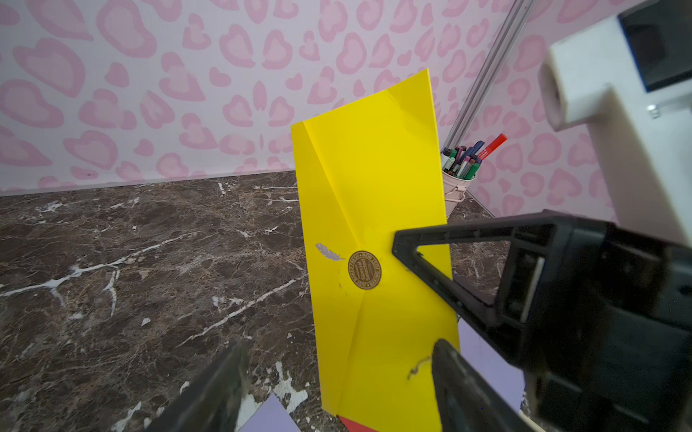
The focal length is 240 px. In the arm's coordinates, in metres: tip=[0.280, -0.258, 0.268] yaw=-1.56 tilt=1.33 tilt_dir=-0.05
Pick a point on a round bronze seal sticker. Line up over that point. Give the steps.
Round bronze seal sticker: pixel (363, 264)
Where the gripper would land: below the picture
Offset right in the picture ≈ 0.021 m
Offset up in the picture ≈ 0.059 m
Picture right, in the arm's axes = (cos(yaw), sin(yaw)) = (cos(-1.56), sin(-1.56)) = (0.011, -1.000)
Picture up, in the arm's axes = (-sin(yaw), cos(yaw)) = (1.000, 0.011)
Move = offset right · picture right + offset up · picture up = 0.021 · (0.011, -1.000) + 0.059 · (1.000, 0.011) = (0.059, -0.020) m
Target = tip + move = (0.280, -0.258) + (0.059, -0.020) = (0.339, -0.278) m
Length of the move = √(0.059² + (-0.020)²) = 0.062 m
Already lined up (within 0.02 m)? 0.062 ≥ 0.02, so no
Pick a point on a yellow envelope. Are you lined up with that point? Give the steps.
Yellow envelope: pixel (366, 150)
Where the gripper would land: below the picture
Offset right in the picture ≈ 0.009 m
Offset up in the picture ≈ 0.096 m
Picture right, in the arm's axes = (cos(yaw), sin(yaw)) = (cos(-1.56), sin(-1.56)) = (0.011, -1.000)
Picture up, in the arm's axes = (-sin(yaw), cos(yaw)) = (1.000, 0.011)
Move = offset right · picture right + offset up · picture up = 0.009 · (0.011, -1.000) + 0.096 · (1.000, 0.011) = (0.096, -0.008) m
Target = tip + move = (0.280, -0.258) + (0.096, -0.008) = (0.376, -0.266) m
Length of the move = √(0.096² + (-0.008)²) = 0.096 m
Lined up (within 0.02 m)? 0.096 ≥ 0.02, so no
